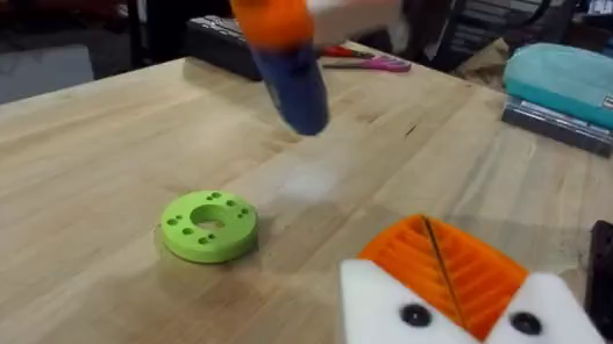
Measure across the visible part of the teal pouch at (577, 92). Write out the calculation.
True size: about 11.4 cm
Endpoints: (570, 115), (590, 53)
Apparent size = sqrt((590 - 570)^2 + (115 - 53)^2) = 65 px
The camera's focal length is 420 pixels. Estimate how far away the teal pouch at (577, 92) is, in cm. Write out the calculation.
Distance from the camera = focal length * true size / apparent size = 420 * 11.4 / 65 = 73.7 cm
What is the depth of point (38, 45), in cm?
132.5
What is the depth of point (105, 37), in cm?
307.4
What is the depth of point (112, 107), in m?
0.576
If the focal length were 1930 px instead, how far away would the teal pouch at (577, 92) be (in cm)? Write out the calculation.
Distance from the camera = focal length * true size / apparent size = 1930 * 11.4 / 65 = 338.5 cm
